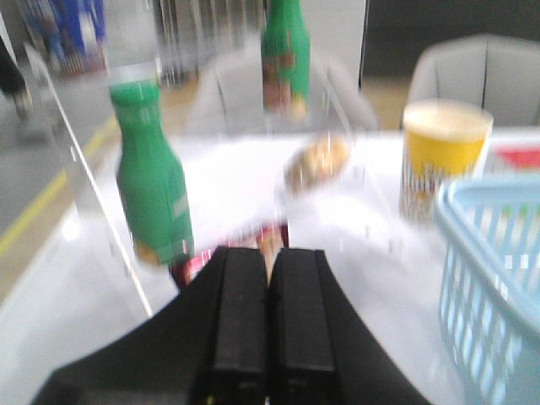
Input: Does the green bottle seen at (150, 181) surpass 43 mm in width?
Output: Yes
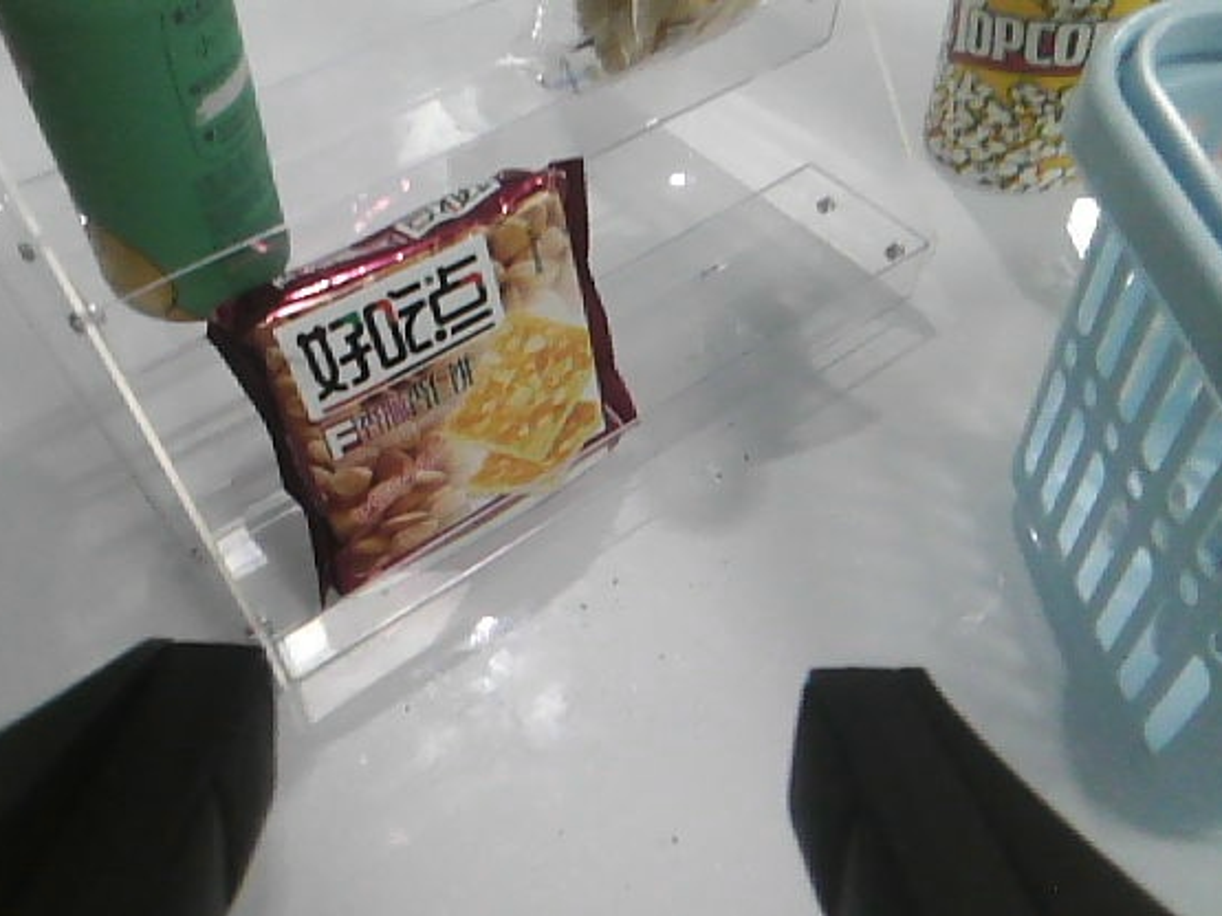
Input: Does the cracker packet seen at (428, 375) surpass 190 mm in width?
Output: No
